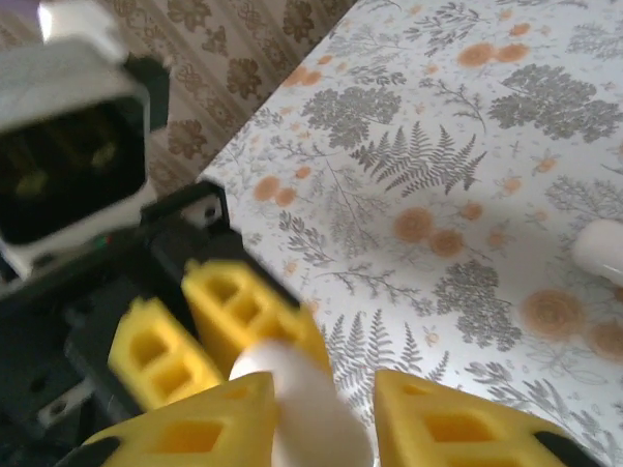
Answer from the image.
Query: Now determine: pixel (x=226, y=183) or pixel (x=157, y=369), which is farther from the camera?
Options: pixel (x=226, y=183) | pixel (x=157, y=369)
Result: pixel (x=226, y=183)
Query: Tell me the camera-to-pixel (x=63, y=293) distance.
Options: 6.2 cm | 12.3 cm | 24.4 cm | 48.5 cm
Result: 12.3 cm
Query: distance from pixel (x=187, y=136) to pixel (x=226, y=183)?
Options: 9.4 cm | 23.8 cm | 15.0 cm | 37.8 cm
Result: 15.0 cm
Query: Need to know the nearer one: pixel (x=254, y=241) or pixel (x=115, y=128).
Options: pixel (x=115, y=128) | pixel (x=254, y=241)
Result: pixel (x=115, y=128)
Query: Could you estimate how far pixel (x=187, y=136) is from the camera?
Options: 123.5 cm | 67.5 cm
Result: 67.5 cm
